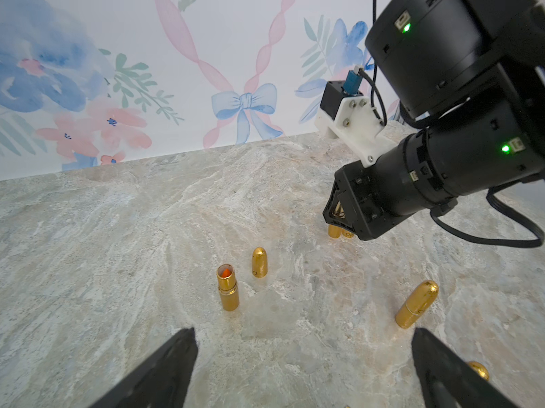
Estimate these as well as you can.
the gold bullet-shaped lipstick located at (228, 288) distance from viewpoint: 22.6 cm
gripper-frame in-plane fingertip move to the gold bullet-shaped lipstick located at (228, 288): left by 7.5 cm, down by 8.1 cm
